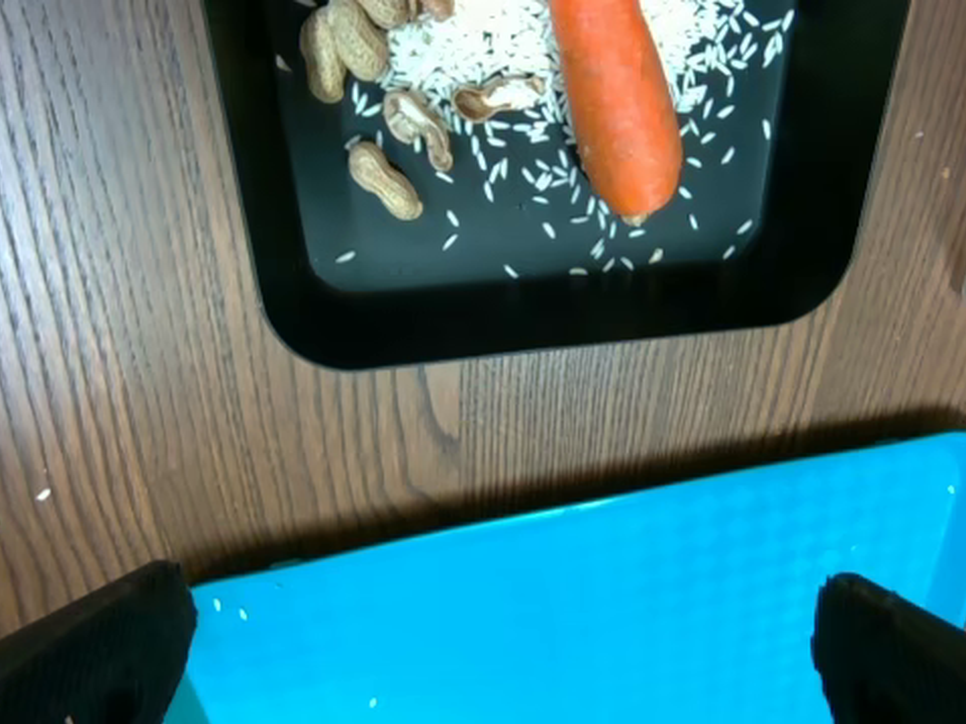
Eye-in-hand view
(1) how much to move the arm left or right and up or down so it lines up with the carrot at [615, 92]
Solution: The planar move that aligns the end effector with the carrot at [615, 92] is 1.3 inches right and 2.4 inches up.
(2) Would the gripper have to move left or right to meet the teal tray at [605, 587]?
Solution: Relative to my fingers, the teal tray at [605, 587] is on my right.
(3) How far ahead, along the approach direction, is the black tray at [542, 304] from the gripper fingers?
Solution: To be level with the black tray at [542, 304], the gripper must still advance 5.8 inches.
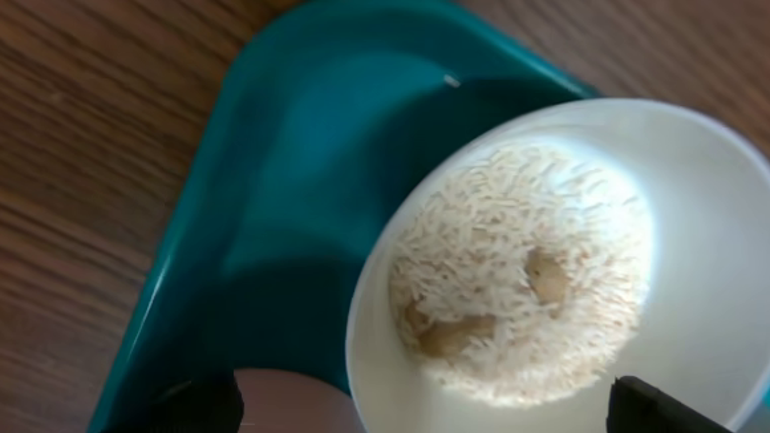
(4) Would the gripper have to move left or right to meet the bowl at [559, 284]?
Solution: Relative to my fingers, the bowl at [559, 284] is on my right.
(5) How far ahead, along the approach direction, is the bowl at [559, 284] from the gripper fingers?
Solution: To be level with the bowl at [559, 284], the gripper must still advance 2.1 inches.
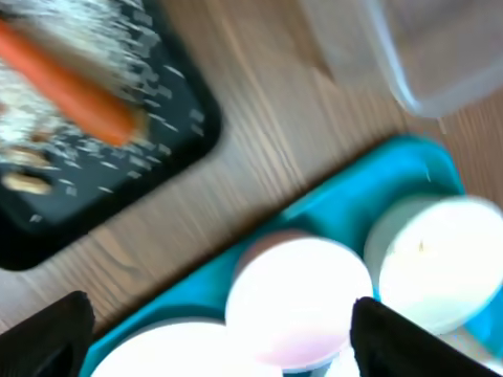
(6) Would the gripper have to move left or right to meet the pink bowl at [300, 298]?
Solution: Relative to my fingers, the pink bowl at [300, 298] is on my right.
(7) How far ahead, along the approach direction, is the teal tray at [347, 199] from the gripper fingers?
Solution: To be level with the teal tray at [347, 199], the gripper must still advance 7.6 inches.
